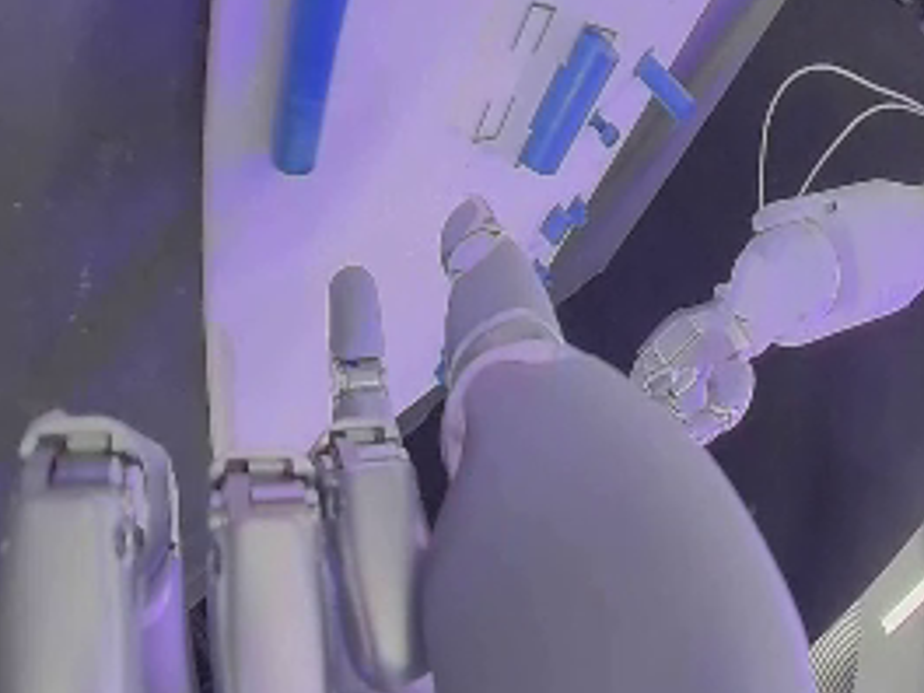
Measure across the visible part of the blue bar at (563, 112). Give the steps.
Actual span ≈ 6.1 cm
Edge pixels: (536, 168), (603, 34)
Span in the image = √((603 − 536)² + (168 − 34)²) = 150 px
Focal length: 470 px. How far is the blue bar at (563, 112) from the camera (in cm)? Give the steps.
Depth = focal length × actual span ÷ span in the image = 470 × 6.1 ÷ 150 = 19.1 cm
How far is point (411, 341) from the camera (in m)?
0.336
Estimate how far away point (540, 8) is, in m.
0.162
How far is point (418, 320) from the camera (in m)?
0.321
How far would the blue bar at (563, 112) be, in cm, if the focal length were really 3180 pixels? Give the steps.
Depth = focal length × actual span ÷ span in the image = 3180 × 6.1 ÷ 150 = 129.3 cm
